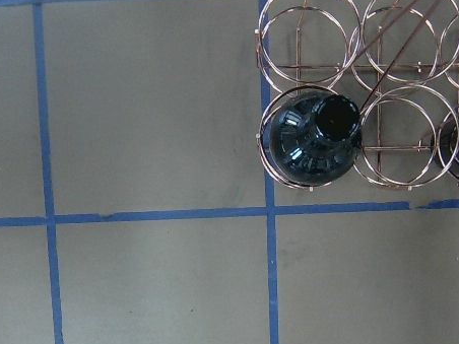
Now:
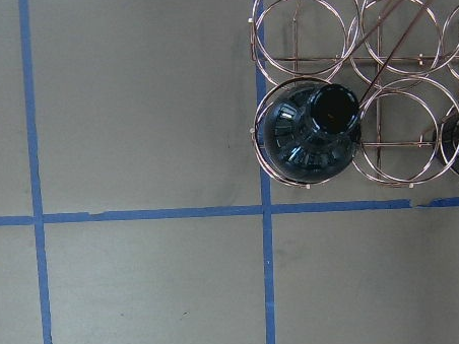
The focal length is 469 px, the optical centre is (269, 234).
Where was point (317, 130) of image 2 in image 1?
[320, 137]
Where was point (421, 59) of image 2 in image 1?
[420, 67]
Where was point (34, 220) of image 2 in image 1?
[46, 221]
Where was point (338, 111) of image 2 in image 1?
[339, 117]
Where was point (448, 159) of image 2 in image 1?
[445, 163]
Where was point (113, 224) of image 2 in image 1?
[122, 225]
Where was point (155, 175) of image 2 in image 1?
[163, 177]
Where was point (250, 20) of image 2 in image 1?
[256, 31]
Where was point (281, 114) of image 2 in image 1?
[286, 120]
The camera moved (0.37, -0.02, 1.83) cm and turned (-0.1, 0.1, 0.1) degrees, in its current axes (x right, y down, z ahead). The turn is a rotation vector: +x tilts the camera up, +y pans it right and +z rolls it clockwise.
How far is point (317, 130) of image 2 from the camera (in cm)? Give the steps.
Match in image 1: (320, 137)
Lens distortion: small
With the camera's turn undone = (320, 137) rotated by (0.1, -0.1, -0.1) degrees = (319, 136)
Parallax in y = 136 - 130 = 6 px, too small to triangulate
Depth ~ 24.3 cm
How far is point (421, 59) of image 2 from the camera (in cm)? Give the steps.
Match in image 1: (420, 67)
Lens distortion: small
With the camera's turn undone = (420, 67) rotated by (0.1, -0.1, -0.1) degrees = (419, 66)
Parallax in y = 66 - 59 = 7 px, too small to triangulate
Depth ~ 48.4 cm
